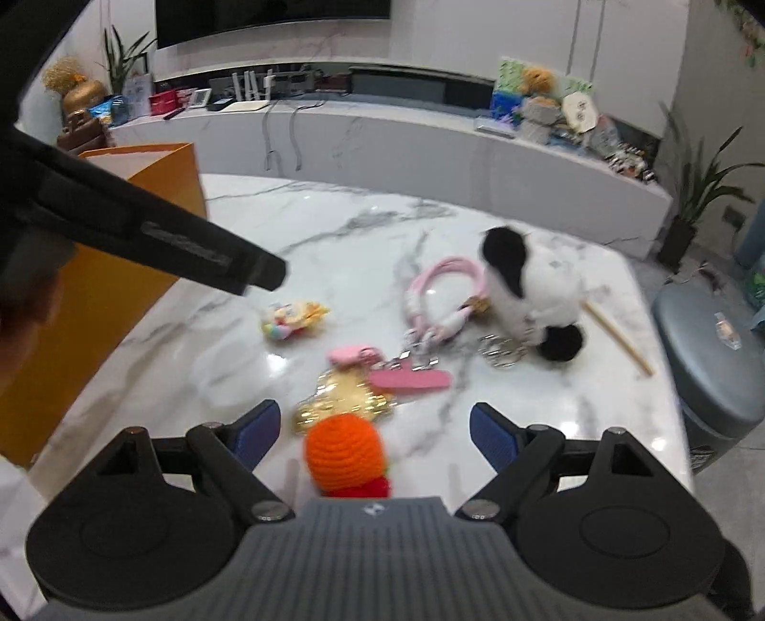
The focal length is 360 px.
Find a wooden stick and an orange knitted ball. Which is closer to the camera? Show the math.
Wooden stick: pixel (606, 324), depth ~ 28.4 cm
Orange knitted ball: pixel (344, 447), depth ~ 15.6 cm
Compare the depths: 15.6 < 28.4
Answer: orange knitted ball
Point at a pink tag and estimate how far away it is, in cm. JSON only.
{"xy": [399, 380], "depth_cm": 22.8}
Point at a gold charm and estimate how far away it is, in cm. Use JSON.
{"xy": [341, 389], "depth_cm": 22.6}
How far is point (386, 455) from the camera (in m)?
0.202
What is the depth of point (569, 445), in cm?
8.1
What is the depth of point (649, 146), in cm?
104.6
